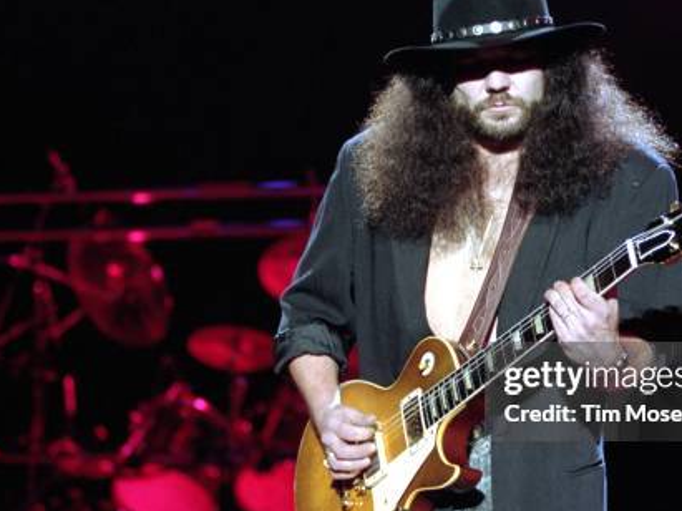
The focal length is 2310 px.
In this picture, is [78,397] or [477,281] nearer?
[477,281]

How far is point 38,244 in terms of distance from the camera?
14.0 meters

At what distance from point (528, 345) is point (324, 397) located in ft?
2.92

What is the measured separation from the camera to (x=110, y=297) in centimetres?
1309

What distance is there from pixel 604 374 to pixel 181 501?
858cm

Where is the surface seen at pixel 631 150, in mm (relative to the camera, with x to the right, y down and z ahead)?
(652, -237, 5180)

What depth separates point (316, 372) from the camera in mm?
5668

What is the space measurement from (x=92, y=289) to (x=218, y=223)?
34.2 inches

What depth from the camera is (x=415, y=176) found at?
5702 mm

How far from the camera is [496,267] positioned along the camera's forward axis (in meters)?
5.16

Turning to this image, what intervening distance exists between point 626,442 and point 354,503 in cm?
423

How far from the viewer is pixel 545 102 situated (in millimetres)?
5525

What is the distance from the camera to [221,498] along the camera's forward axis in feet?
46.8

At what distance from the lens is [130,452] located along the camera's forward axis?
1283cm

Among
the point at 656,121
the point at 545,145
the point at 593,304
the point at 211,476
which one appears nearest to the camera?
the point at 593,304

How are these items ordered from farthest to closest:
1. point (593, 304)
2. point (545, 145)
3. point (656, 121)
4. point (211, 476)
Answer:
1. point (211, 476)
2. point (656, 121)
3. point (545, 145)
4. point (593, 304)

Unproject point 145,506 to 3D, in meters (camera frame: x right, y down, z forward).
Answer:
(-1.10, 1.42, 13.04)

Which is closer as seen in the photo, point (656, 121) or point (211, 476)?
point (656, 121)

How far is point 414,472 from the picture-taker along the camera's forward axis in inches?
195

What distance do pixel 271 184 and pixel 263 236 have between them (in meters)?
2.05

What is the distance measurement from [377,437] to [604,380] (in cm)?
91

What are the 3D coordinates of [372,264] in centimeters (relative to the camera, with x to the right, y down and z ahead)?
(8, 2, 564)
